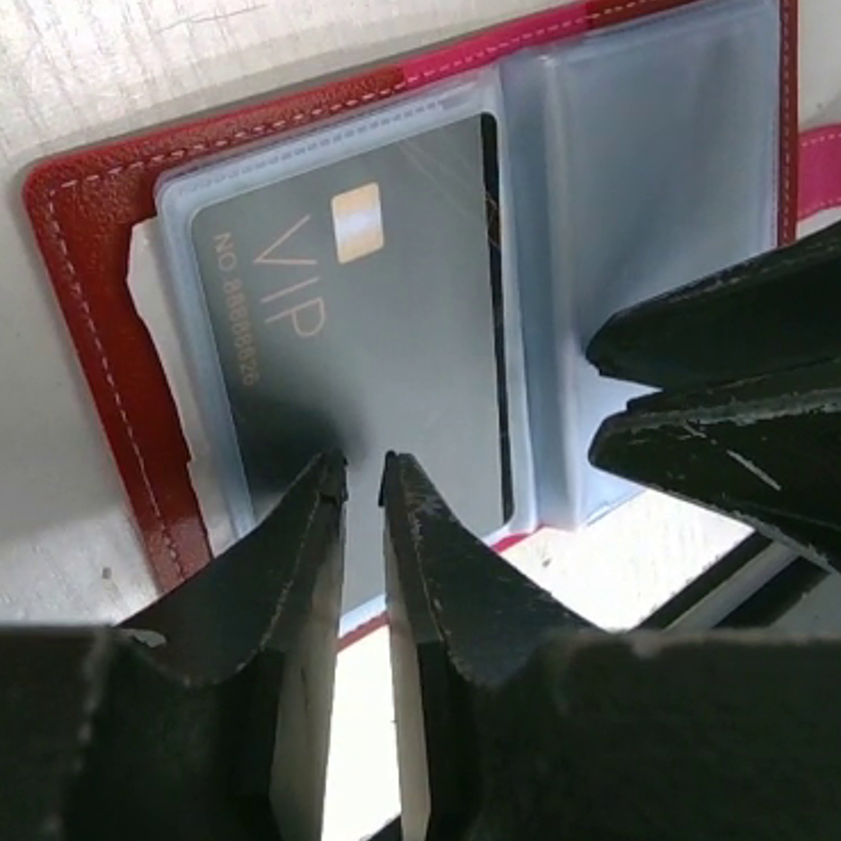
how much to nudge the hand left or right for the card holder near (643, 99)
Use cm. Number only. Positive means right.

5.2

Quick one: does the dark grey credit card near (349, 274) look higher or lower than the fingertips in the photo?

higher

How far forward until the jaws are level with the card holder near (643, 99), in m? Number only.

0.059

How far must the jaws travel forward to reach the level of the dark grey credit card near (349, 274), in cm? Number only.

2.2

